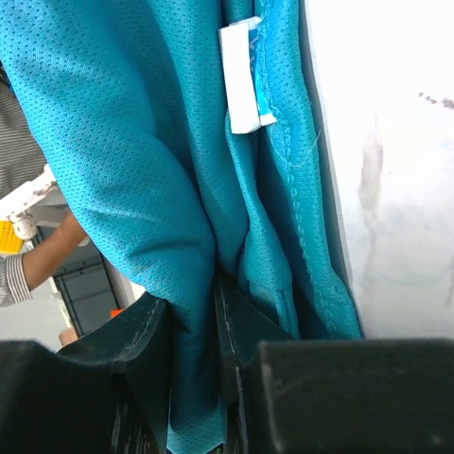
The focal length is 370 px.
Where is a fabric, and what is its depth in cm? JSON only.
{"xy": [117, 82], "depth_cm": 9.0}
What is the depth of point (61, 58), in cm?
8.4
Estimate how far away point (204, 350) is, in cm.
11.7
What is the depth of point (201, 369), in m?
0.12
